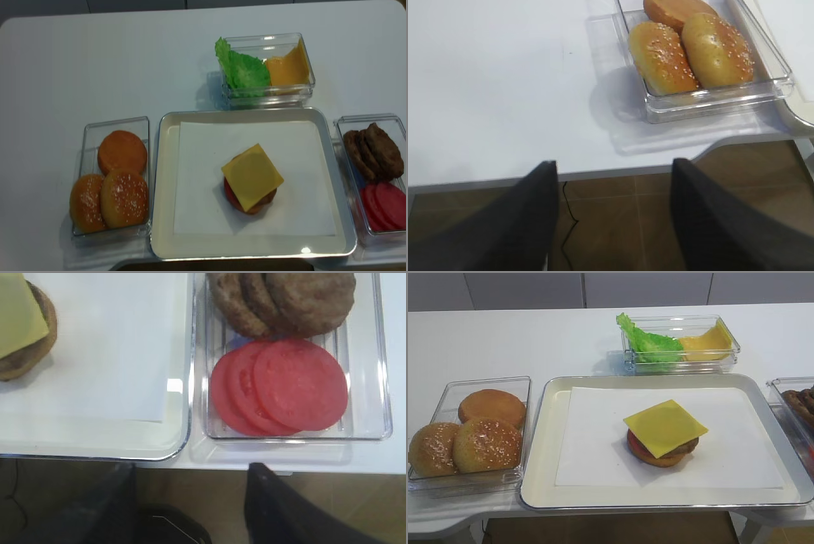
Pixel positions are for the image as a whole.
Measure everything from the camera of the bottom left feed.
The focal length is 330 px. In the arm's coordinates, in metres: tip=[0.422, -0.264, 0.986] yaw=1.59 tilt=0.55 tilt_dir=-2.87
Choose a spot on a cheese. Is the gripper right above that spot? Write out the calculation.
Cheese: pixel (2, 319)
Where the gripper would land: (217, 477)
Gap right in the image ≈ -0.174 m
Gap up in the image ≈ 0.127 m
Image right, in the arm's axes = (cos(yaw), sin(yaw)) = (cos(1.59), sin(1.59)) = (-0.019, 1.000)
Image up, in the arm's axes = (-sin(yaw), cos(yaw)) = (-1.000, -0.019)
Move = gap right · image right + gap up · image up = -0.174 · (-0.019, 1.000) + 0.127 · (-1.000, -0.019) = (-0.124, -0.176) m
Target = tip + move = (0.422, -0.264) + (-0.124, -0.176) = (0.298, -0.440) m
Distance to move = √((-0.124)² + (-0.176)²) = 0.215 m
Lined up (within 0.02 m)? 0.215 ≥ 0.02, so no
